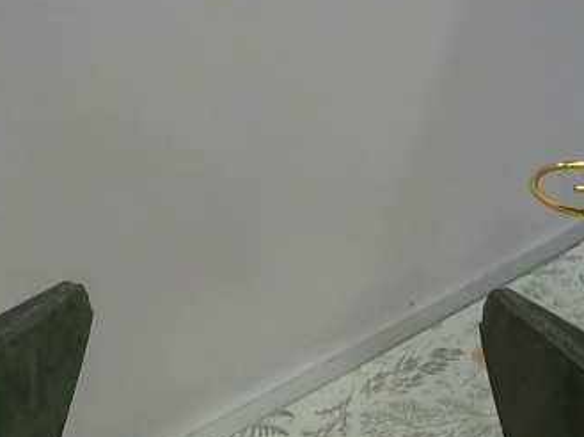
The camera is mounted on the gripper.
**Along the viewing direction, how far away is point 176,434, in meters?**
Point 176,434 sits about 0.617m away.

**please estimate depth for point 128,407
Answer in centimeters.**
It's 57.9cm away.

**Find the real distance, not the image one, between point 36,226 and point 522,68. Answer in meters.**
My estimate is 0.452m.

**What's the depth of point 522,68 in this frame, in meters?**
It's 0.643m away.

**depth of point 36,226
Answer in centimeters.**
Close to 45.7cm.

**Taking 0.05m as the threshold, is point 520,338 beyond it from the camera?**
Yes.

